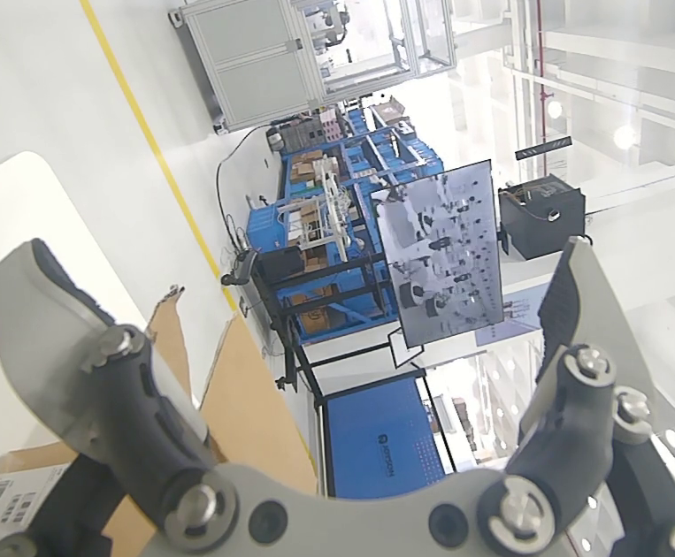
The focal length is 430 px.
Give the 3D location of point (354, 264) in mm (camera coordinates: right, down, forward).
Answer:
(121, -100, 3045)

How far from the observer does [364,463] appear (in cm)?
374.0

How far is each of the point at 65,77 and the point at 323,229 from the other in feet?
7.388

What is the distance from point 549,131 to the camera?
6.625 meters

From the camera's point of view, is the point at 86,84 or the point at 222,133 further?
the point at 222,133

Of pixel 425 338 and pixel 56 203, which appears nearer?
pixel 56 203

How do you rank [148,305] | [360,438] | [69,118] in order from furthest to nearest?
1. [360,438]
2. [148,305]
3. [69,118]

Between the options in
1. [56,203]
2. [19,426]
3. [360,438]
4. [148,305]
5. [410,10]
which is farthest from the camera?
[360,438]

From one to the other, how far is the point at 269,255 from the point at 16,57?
1847 mm

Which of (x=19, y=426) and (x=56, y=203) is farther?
(x=56, y=203)

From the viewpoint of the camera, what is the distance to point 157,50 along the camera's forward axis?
97.63 inches

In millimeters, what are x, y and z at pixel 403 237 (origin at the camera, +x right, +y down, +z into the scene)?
(434, -268, 2752)

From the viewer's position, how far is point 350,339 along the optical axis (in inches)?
154.01

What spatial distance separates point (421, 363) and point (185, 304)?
2582 millimetres

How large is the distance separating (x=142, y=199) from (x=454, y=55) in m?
2.672

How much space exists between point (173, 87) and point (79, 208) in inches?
60.53

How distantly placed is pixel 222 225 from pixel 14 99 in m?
1.731

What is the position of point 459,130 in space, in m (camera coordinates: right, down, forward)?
(2.322, -2.802, 7.671)

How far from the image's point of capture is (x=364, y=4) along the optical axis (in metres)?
4.812

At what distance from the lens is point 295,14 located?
9.455 ft

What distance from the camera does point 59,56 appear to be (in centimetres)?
150.6

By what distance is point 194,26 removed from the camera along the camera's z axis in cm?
284.7

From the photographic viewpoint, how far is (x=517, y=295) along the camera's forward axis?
3776 millimetres
